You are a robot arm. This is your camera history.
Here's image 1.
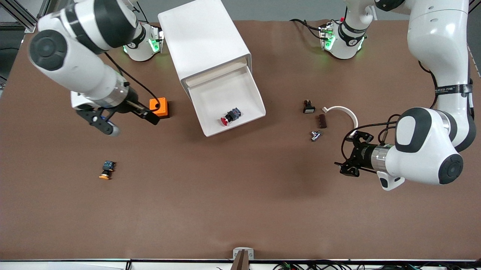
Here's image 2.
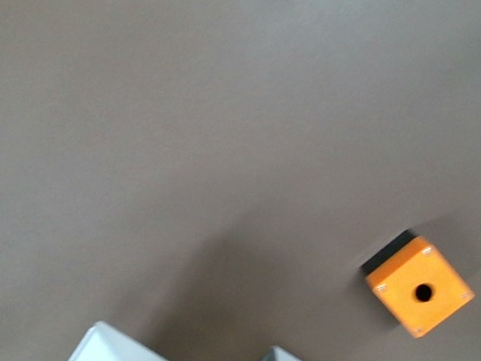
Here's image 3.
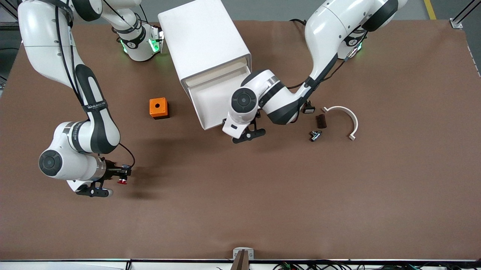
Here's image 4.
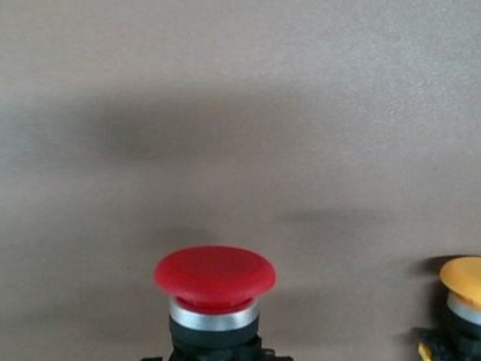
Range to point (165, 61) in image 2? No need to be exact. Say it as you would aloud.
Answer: Forty-eight centimetres.
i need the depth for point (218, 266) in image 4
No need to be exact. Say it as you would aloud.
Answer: Fifteen centimetres.
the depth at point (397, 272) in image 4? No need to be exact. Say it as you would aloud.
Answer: Twenty centimetres.
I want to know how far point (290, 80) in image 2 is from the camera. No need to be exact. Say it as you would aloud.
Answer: Forty-eight centimetres.
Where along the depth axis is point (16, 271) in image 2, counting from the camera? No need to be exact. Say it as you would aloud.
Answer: Fifty-two centimetres.
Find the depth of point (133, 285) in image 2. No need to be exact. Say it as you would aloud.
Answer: Fifty-two centimetres.
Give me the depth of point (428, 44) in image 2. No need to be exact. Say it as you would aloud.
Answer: Forty-seven centimetres.
